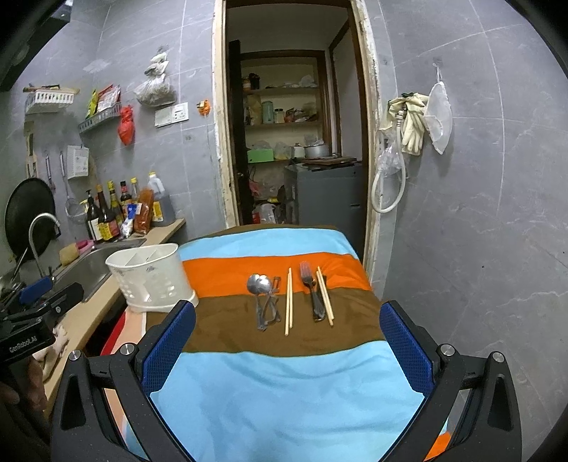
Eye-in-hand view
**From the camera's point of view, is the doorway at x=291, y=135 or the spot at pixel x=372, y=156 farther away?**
the doorway at x=291, y=135

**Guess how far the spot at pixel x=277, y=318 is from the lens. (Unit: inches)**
14.3 inches

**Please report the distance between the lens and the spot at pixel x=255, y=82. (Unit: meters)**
1.767 meters

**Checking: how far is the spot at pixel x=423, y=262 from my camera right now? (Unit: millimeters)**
815 millimeters

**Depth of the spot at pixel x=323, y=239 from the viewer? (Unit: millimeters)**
648 millimeters

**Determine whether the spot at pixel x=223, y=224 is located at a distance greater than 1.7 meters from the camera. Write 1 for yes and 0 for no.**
0

